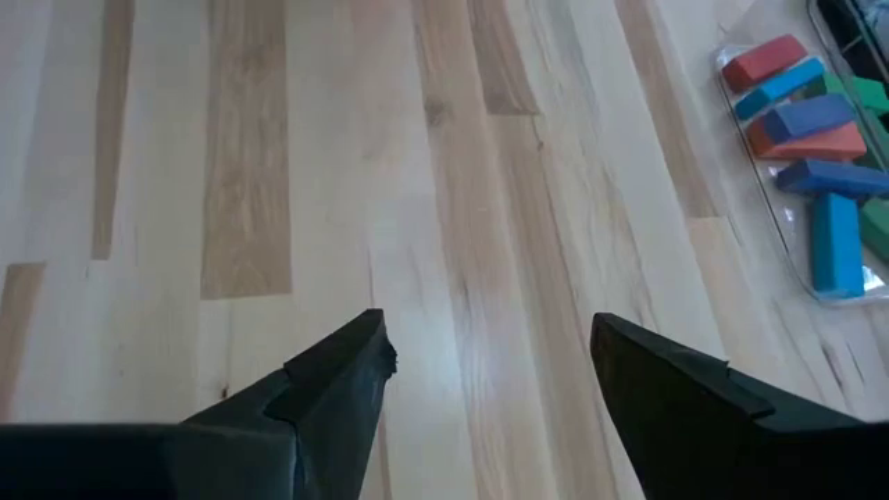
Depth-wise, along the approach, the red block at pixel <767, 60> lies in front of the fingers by 11.7 in.
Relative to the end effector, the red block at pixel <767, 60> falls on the right.
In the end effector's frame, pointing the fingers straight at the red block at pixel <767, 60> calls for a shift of 9.6 in right and 2.9 in up.
